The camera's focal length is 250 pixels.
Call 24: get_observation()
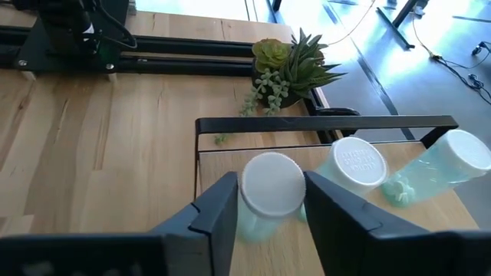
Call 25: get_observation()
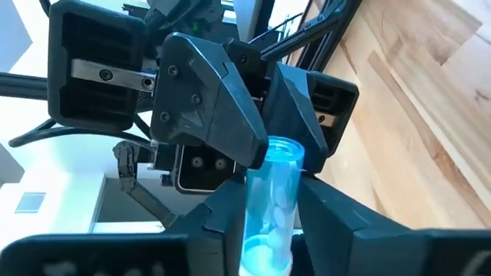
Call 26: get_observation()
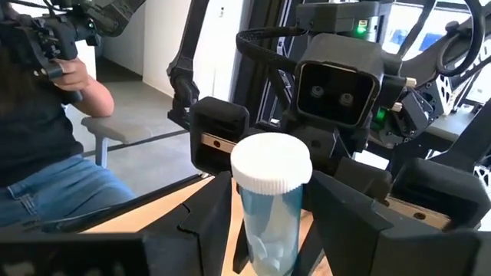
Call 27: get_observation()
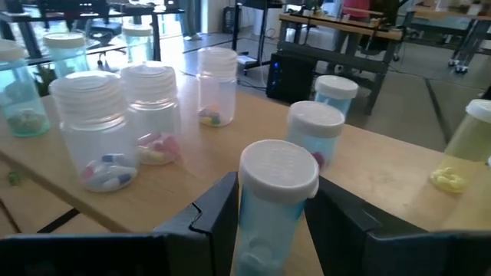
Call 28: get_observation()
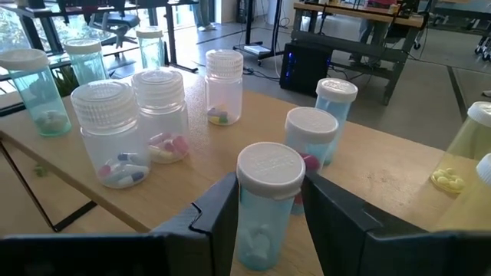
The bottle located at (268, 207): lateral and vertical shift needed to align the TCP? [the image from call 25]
0.3 centimetres left and 0.3 centimetres down.
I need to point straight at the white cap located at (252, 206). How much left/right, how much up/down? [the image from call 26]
1.0 centimetres left and 0.2 centimetres down.
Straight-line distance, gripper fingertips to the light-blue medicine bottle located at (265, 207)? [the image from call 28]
1.6 centimetres.
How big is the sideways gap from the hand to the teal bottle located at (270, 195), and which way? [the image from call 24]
0.3 centimetres left.
